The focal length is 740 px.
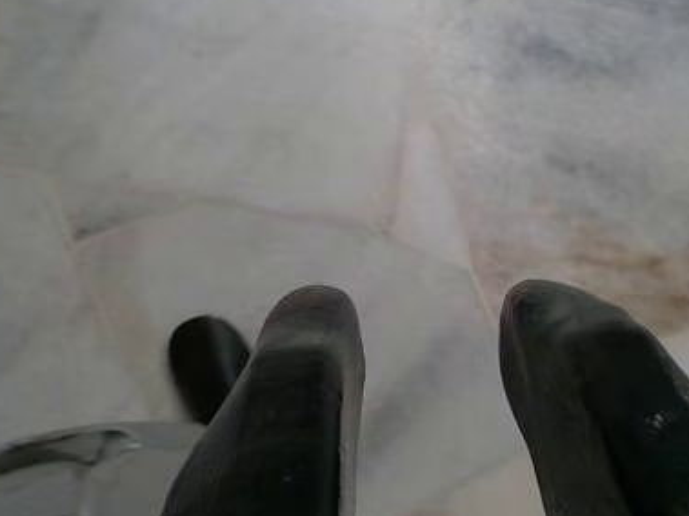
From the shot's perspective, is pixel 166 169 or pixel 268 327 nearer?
pixel 268 327

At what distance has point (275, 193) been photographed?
0.673 meters

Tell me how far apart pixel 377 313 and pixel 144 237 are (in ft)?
0.719

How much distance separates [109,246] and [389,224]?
0.827 feet

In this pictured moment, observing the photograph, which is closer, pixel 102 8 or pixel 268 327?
pixel 268 327

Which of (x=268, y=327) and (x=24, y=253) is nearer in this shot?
(x=268, y=327)

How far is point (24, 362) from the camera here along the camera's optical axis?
0.627 meters

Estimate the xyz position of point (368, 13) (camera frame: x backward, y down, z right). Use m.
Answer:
(-0.709, -0.236, 0.022)

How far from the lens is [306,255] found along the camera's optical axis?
0.669 metres

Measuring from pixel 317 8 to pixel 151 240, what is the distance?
0.272m

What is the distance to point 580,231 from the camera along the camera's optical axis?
70.4 centimetres

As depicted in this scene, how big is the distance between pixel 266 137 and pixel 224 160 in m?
0.044

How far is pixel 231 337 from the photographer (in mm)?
647

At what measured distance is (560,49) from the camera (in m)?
0.730

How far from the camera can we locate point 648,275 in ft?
2.315

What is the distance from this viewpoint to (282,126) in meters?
0.683

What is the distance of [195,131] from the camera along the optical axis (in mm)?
673

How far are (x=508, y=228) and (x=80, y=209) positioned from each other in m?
0.391

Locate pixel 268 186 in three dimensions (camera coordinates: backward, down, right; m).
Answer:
(-0.673, -0.065, -0.071)

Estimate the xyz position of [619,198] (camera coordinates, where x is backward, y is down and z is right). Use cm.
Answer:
(-71.3, -5.7, 26.7)

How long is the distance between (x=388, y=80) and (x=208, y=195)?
203mm
